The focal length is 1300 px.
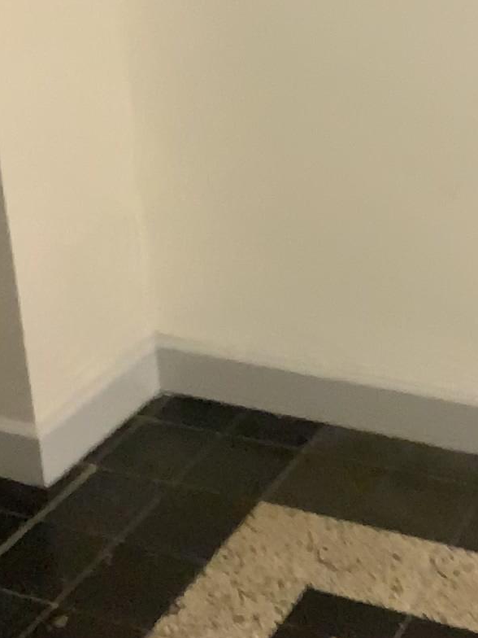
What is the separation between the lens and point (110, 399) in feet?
9.61

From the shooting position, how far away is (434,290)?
8.79ft

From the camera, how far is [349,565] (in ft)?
8.19

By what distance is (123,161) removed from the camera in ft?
9.21

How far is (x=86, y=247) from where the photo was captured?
109 inches

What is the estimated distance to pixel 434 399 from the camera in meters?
2.78

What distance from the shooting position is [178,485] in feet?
9.15

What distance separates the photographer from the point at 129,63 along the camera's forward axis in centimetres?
278

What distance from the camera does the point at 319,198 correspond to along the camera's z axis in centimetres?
274
